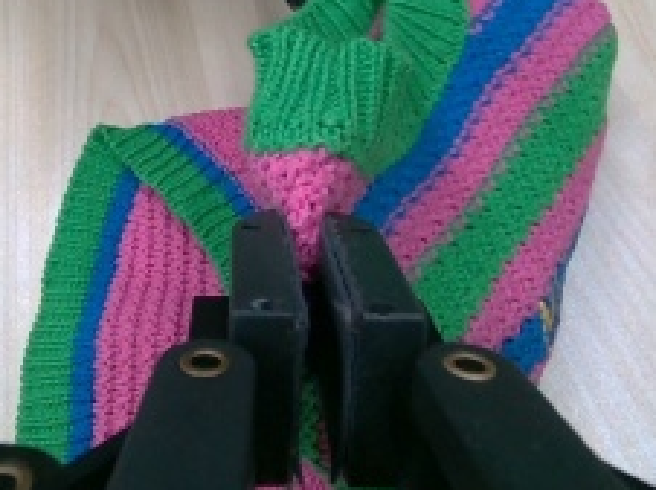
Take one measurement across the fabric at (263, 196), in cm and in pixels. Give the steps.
Real span ≈ 13.3 cm
Opposite edges: (86, 153), (562, 271)
Apparent span = sqrt((562 - 86)^2 + (271 - 153)^2) = 490 px
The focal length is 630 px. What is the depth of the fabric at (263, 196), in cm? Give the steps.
Depth = focal length * real span / apparent span = 630 * 13.3 / 490 = 17.1 cm
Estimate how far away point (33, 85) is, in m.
0.249
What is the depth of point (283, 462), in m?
0.076
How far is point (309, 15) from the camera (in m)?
0.175
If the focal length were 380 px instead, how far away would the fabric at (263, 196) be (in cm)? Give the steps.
Depth = focal length * real span / apparent span = 380 * 13.3 / 490 = 10.3 cm
